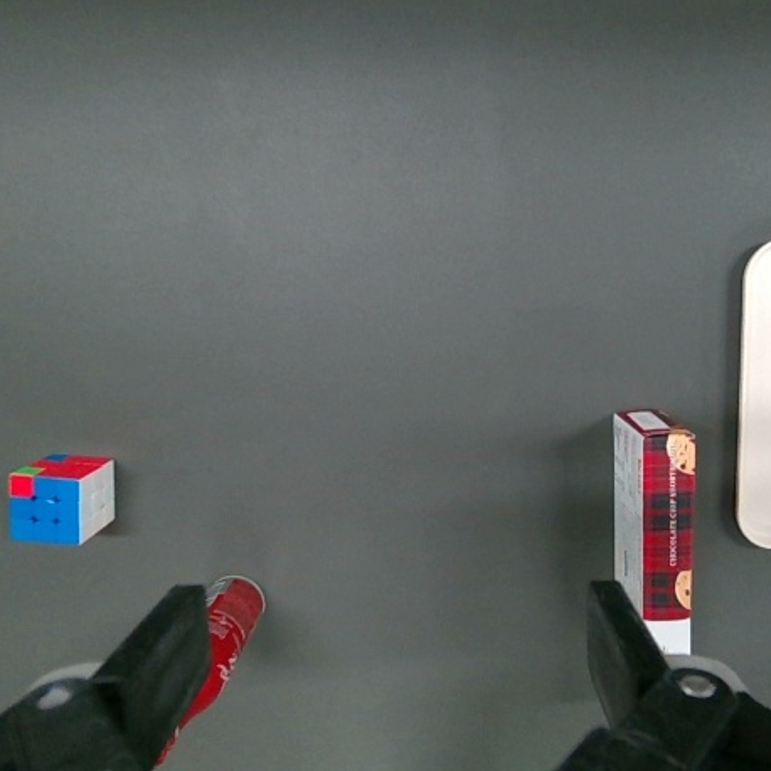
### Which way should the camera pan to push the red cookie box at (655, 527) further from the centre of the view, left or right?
Left

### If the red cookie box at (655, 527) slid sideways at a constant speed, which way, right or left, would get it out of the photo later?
Left

